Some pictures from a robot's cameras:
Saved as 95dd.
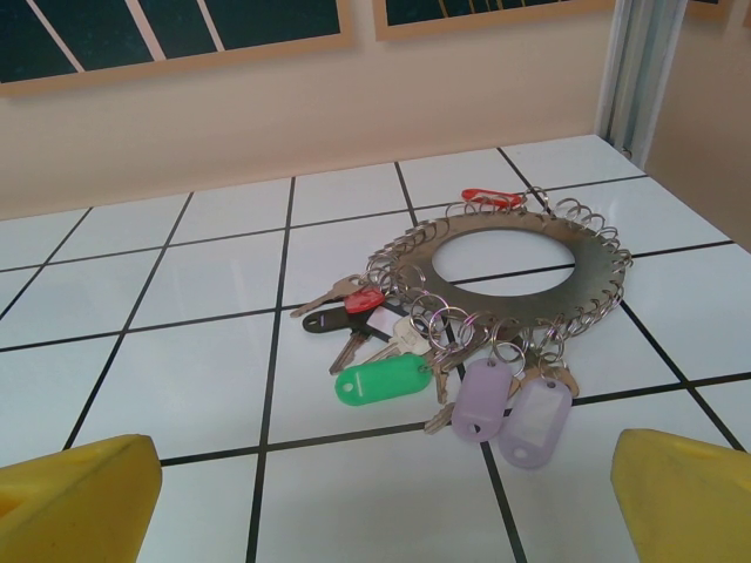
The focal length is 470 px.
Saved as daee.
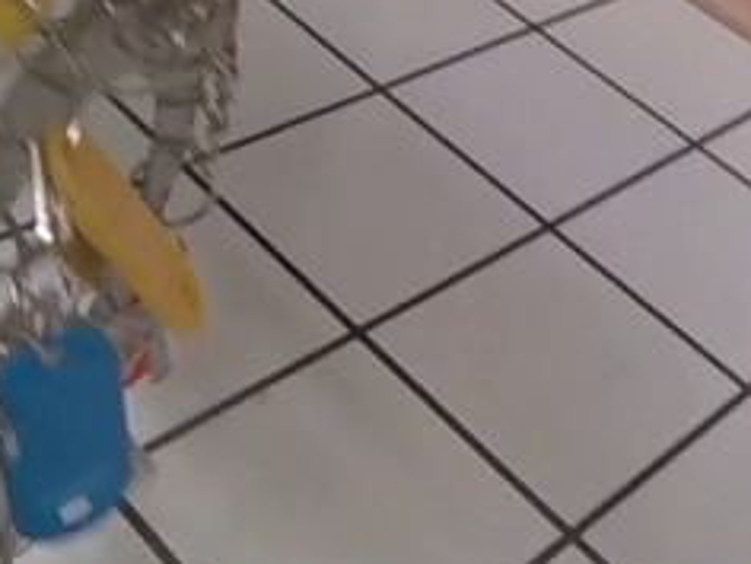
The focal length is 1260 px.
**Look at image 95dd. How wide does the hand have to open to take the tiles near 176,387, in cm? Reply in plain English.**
Around 9.4cm across.

